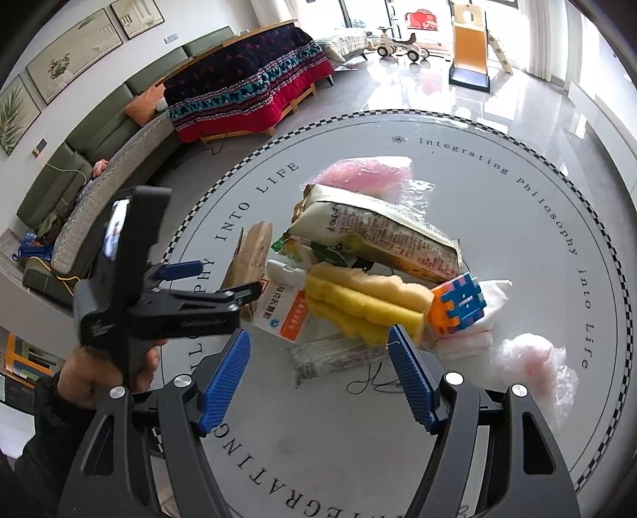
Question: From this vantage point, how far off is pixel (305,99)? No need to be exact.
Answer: 1542 mm.

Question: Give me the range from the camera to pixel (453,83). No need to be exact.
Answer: 1285 mm.

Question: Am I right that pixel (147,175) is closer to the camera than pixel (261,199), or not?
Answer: No.

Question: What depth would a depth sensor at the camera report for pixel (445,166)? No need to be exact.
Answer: 320 mm.

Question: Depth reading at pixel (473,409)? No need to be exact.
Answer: 58 mm.

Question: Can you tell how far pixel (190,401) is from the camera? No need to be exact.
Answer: 68 mm.

